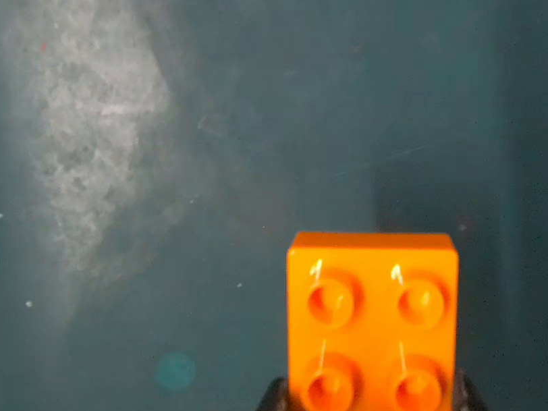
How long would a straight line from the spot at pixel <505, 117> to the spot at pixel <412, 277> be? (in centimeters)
7.6 cm or so.
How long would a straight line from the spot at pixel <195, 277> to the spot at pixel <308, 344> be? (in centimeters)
6.6 cm or so.
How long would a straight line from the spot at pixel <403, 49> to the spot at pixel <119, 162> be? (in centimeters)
8.8 cm or so.
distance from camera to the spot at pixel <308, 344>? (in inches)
Roughly 3.3 in from the viewpoint.
